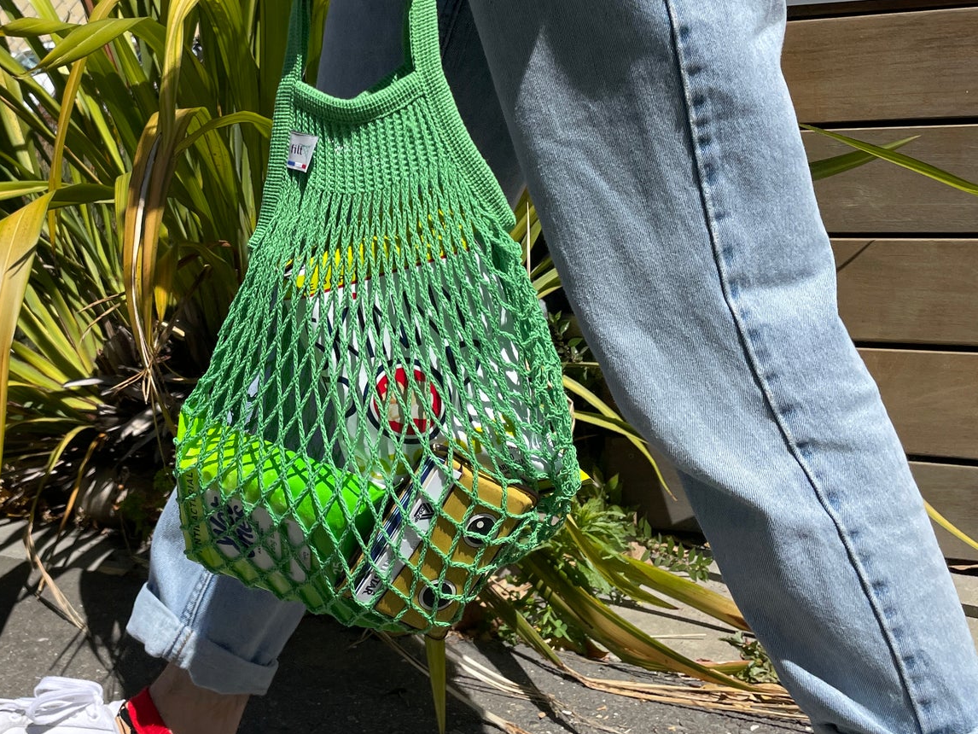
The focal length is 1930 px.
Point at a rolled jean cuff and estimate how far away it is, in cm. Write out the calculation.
Position in the image: (195, 649)
Endpoints: (132, 613), (264, 691)
Span in the image = √((264 − 132)² + (691 − 613)²) = 153 px
Actual span ≈ 12.0 cm
Distance from the camera = focal length × actual span / span in the image = 1930 × 12.0 / 153 = 151.4 cm
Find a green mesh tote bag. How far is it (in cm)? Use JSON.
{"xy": [377, 363], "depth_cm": 124.4}
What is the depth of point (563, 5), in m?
1.340
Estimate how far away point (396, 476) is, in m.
1.221
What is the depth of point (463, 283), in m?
1.269
